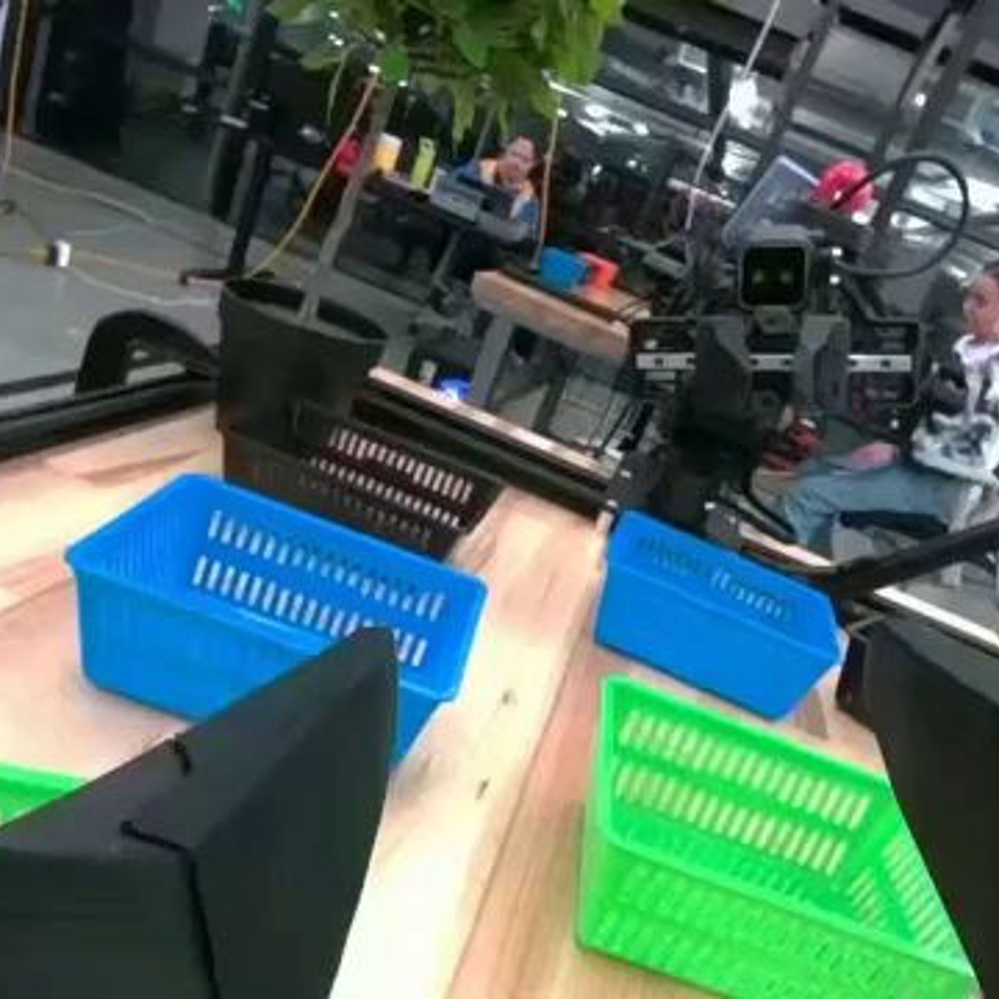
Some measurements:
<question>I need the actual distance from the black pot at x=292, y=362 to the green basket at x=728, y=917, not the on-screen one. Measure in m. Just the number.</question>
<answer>0.44</answer>
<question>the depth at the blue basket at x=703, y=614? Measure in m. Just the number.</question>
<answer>0.54</answer>
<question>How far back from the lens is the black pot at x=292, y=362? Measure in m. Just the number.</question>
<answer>0.60</answer>
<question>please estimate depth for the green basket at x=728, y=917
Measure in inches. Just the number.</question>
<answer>12</answer>
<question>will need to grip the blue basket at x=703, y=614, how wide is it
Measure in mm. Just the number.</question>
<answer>143</answer>
